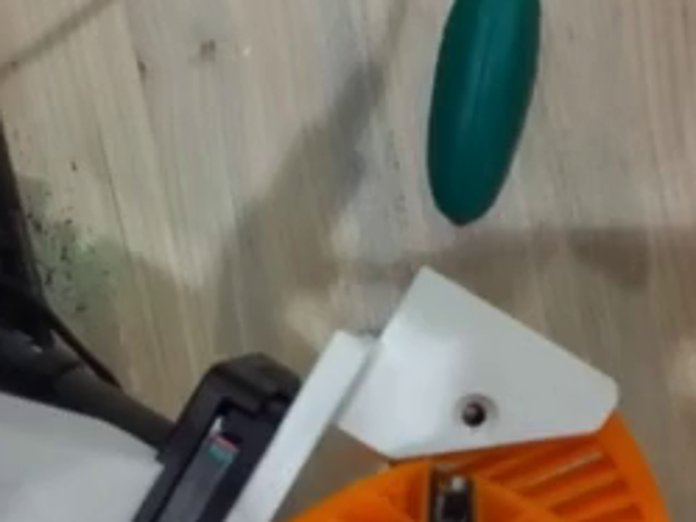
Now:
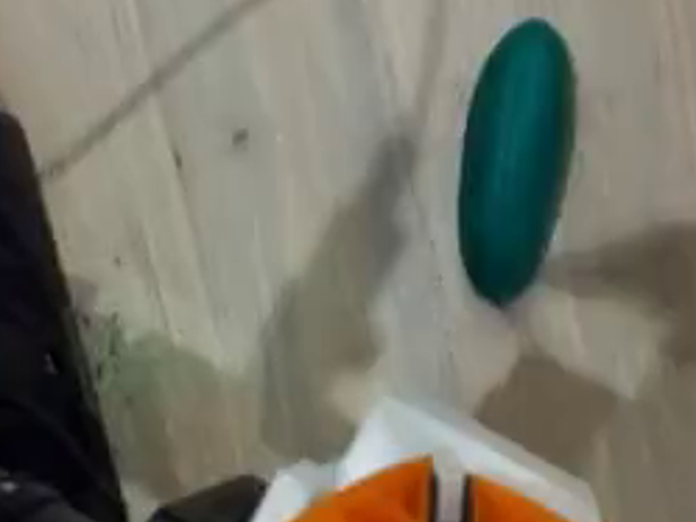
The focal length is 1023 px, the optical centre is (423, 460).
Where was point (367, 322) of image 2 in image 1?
[327, 245]
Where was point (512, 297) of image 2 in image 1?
[472, 219]
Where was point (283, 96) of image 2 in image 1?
[253, 9]
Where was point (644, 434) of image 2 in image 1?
[589, 352]
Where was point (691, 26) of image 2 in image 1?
out of view
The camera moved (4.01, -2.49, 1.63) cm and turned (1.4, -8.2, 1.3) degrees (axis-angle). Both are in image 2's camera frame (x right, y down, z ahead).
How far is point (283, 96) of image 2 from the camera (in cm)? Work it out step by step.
In image 1: (253, 9)
Lens distortion: small
With the camera's turn undone = (253, 9) rotated by (-1.4, 8.2, -1.3) degrees = (392, 47)
Parallax in x = 392 - 283 = 109 px
Pixels from centre = 392 - 423 = -31 px
Depth = (focal length * move right - pixels from centre * move ahead) / parallax = (1023 * 4.01 - (-31) * 1.63) / 109 = (4102.23 - (-50.53)) / 109 = 4152.76 / 109 = 38.1 cm
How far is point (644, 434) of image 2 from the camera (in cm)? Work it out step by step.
In image 1: (589, 352)
Lens distortion: small
With the camera's turn undone = (589, 352) rotated by (-1.4, 8.2, -1.3) degrees = (741, 368)
Parallax in x = 741 - 644 = 97 px
Pixels from centre = 741 - 423 = 318 px
Depth = (focal length * move right - pixels from centre * move ahead) / parallax = (1023 * 4.01 - 318 * 1.63) / 97 = (4102.23 - 518.34) / 97 = 3583.89 / 97 = 36.9 cm
